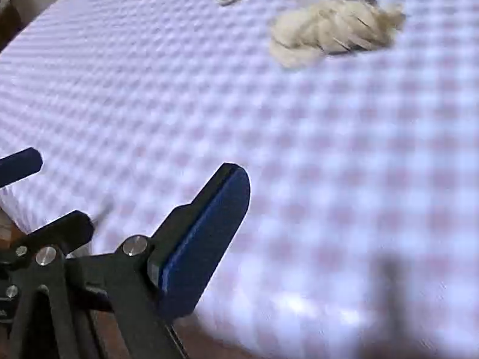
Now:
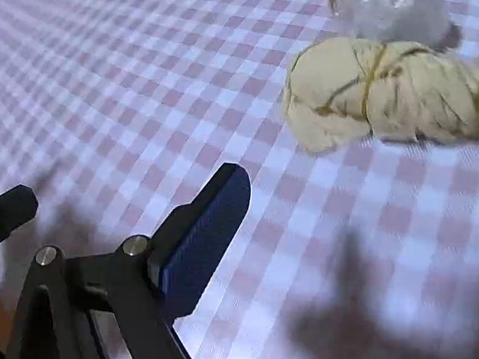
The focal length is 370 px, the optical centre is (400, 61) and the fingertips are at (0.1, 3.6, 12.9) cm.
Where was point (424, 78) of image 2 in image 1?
[346, 10]
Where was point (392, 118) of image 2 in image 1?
[332, 36]
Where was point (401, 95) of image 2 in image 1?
[335, 23]
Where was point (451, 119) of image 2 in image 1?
[364, 29]
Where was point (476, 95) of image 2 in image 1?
[378, 16]
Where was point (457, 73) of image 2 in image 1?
[364, 6]
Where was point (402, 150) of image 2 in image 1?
[341, 59]
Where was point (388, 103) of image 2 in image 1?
[328, 28]
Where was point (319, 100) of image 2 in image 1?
[290, 39]
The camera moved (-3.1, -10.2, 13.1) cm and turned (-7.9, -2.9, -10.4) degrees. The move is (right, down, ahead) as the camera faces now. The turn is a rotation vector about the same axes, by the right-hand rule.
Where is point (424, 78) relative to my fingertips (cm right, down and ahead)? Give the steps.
Match in image 1: (346, 10)
Lens distortion: small
Without the rotation = (346, 10) rotated by (7.9, 2.9, 10.4) degrees = (379, -50)
Parallax in y = -50 - 78 = -128 px
Pixels from centre = -50 - 61 = -111 px
Depth = (focal length × move down - pixels from centre × move ahead) / parallax = (370 × (-10.2) - (-111) × 13.1) / (-128) = (-3774 - (-1454.1)) / (-128) = -2319.9 / (-128) = 18.1 cm
Right of the camera = (x - centre x) × depth / focal length = (424 - 400) × 18.1 / 370 = 1.2 cm
Down from the camera = (y - centre y) × depth / focal length = (78 - 61) × 18.1 / 370 = 0.8 cm
Offset = (right, down, depth) - fingertips = (1.2, 0.8, 18.1) - (0.1, 3.6, 12.9) = (1.1, -2.8, 5.2) cm
Between the fingers? no
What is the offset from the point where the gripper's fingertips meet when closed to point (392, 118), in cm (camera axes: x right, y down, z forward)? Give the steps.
Match in image 1: (332, 36)
Lens distortion: small
Without the rotation = (332, 36) rotated by (7.9, 2.9, 10.4) degrees = (360, -26)
Parallax in y = -26 - 118 = -144 px
Pixels from centre = -26 - 61 = -87 px
Depth = (focal length × move down - pixels from centre × move ahead) / parallax = (370 × (-10.2) - (-87) × 13.1) / (-144) = (-3774 - (-1139.7)) / (-144) = -2634.3 / (-144) = 18.3 cm
Right of the camera = (x - centre x) × depth / focal length = (392 - 400) × 18.3 / 370 = -0.4 cm
Down from the camera = (y - centre y) × depth / focal length = (118 - 61) × 18.3 / 370 = 2.8 cm
Offset = (right, down, depth) - fingertips = (-0.4, 2.8, 18.3) - (0.1, 3.6, 12.9) = (-0.5, -0.8, 5.4) cm
Between the fingers? no
